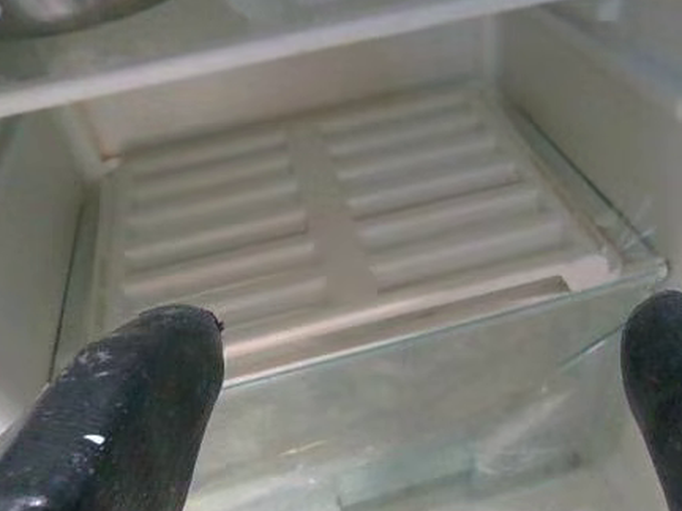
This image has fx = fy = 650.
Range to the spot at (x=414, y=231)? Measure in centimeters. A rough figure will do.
39 cm.
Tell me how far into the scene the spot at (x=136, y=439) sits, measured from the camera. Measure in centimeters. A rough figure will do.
7 cm.
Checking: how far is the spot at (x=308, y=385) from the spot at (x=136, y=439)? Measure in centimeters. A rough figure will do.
31 cm.
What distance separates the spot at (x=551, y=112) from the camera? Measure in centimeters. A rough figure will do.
47 cm.
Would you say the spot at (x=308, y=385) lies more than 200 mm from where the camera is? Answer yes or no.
Yes.
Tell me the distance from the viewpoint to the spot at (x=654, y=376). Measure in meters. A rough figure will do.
0.09 m.
